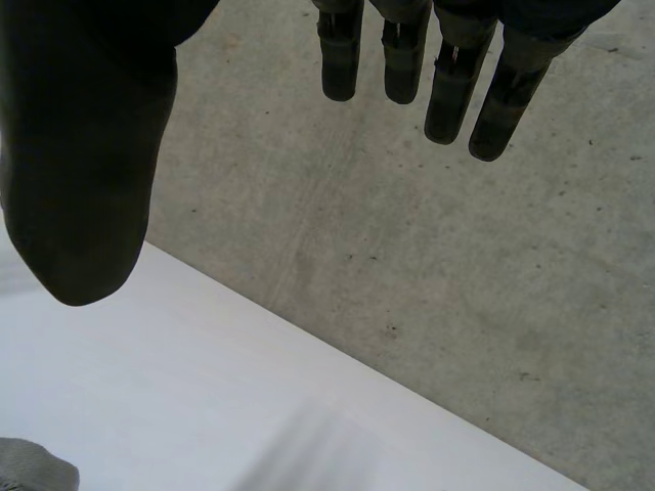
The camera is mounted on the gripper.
The camera is separated from the surface at (x=256, y=448) by 40.2 centimeters.
The direct distance between the surface at (x=362, y=214) and the surface at (x=323, y=312) works out to 18.0 centimeters.
Looking through the camera, the surface at (x=323, y=312) is about 69.1 centimeters away.
From the lens, the surface at (x=493, y=376) is about 61.0 centimeters away.
The surface at (x=652, y=252) appears at a camera distance of 53.5 centimeters.
The surface at (x=195, y=60) has a depth from the camera of 73.6 centimeters.
